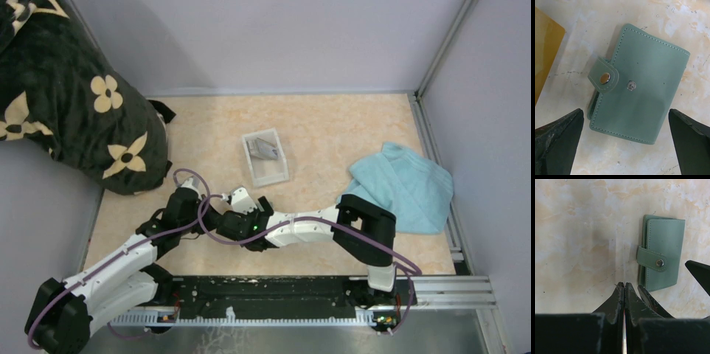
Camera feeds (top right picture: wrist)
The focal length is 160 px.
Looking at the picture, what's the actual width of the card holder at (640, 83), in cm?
roughly 9cm
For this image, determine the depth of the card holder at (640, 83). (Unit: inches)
6in or so.
